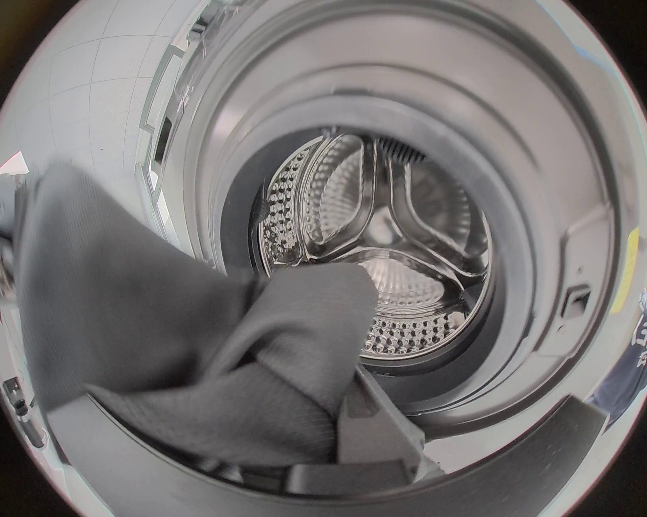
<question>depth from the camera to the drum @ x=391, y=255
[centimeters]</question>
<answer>39.2 centimeters</answer>
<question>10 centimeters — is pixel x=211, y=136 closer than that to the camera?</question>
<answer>no</answer>
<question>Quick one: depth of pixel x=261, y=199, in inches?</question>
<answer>8.2 inches</answer>
